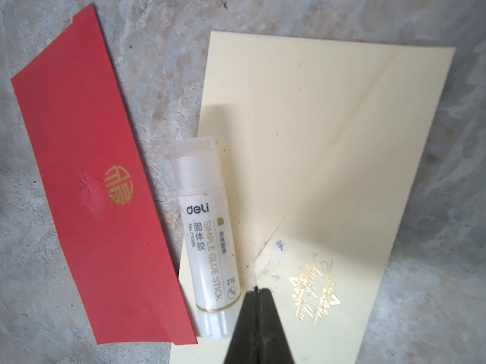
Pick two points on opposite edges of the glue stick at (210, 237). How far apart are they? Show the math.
True span ≈ 2.6 cm
Endpoints: (185, 241), (232, 234)
Apparent span = sqrt((232 - 185)^2 + (241 - 234)^2) = 48 px
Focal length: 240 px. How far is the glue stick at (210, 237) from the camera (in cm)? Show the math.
Depth = focal length * true span / apparent span = 240 * 2.6 / 48 = 13.0 cm
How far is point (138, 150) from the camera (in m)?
0.160
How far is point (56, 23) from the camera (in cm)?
17.2
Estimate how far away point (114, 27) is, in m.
0.153
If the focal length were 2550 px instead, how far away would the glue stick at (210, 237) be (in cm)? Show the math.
Depth = focal length * true span / apparent span = 2550 * 2.6 / 48 = 138.1 cm
